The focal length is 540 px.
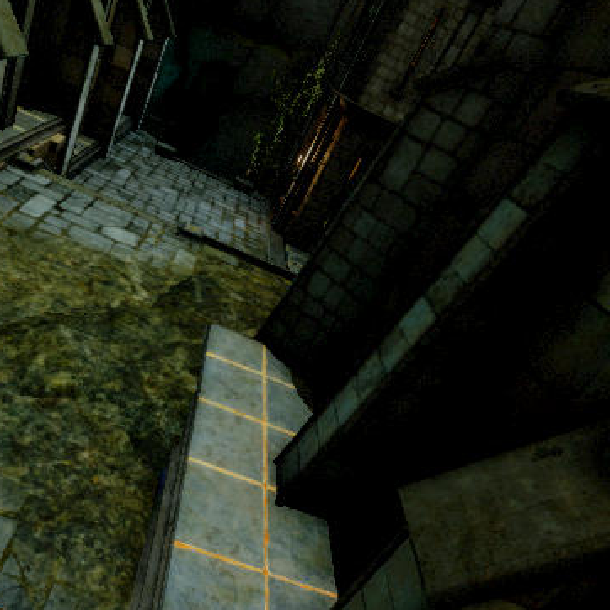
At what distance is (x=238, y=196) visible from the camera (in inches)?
963

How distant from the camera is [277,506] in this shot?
5.76 meters

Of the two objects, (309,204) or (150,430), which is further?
(309,204)

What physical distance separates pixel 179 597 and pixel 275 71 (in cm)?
2869

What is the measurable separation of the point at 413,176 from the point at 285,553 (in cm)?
477

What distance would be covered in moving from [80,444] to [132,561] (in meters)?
1.48

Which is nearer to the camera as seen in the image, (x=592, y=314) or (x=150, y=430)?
(x=592, y=314)

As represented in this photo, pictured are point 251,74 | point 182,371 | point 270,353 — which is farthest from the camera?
point 251,74

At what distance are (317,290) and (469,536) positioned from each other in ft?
17.3

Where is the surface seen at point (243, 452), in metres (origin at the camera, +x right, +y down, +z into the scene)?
(-0.75, 1.76, 6.23)

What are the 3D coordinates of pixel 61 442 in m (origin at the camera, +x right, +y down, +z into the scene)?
(-2.61, 1.48, 5.33)

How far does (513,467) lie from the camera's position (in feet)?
11.1

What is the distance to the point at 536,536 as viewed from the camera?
2959 mm

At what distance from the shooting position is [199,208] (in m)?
20.6

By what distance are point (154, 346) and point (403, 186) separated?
3.98 metres

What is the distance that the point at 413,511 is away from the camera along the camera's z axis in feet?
11.1

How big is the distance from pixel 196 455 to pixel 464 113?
5.01 metres

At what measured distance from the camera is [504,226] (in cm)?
487

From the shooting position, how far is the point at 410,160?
23.7 feet

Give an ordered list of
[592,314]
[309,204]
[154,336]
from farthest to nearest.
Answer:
[309,204] > [154,336] > [592,314]

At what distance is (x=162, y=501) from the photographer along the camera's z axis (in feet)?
17.3

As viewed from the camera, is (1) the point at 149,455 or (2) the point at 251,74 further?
(2) the point at 251,74

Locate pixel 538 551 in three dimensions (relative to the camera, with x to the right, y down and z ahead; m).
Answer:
(1.16, 1.27, 2.88)
